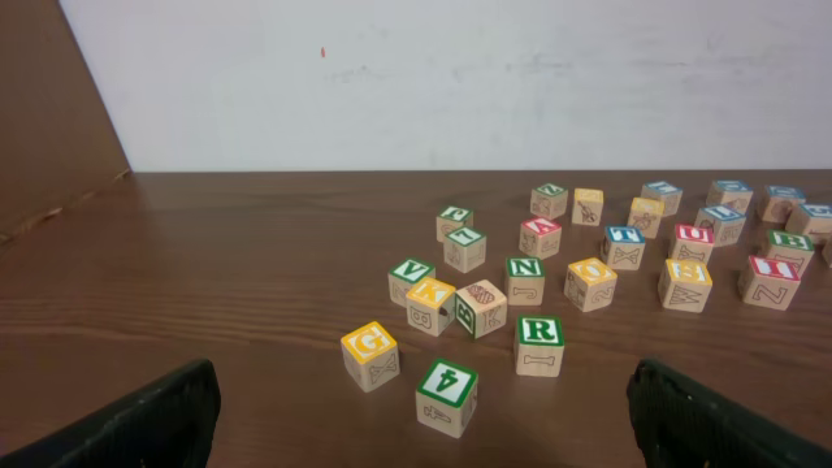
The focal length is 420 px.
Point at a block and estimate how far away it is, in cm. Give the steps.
Position in the image: (446, 391)
Endpoints: (433, 428), (460, 365)
Size in pixels = √((460 − 433)² + (428 − 365)²) = 69 px
Physical size ≈ 4.3 cm
Depth = focal length × physical size ÷ size in pixels = 420 × 4.3 ÷ 69 = 26.2 cm
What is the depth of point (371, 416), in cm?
27.7
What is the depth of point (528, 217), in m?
0.492
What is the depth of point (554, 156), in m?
0.599
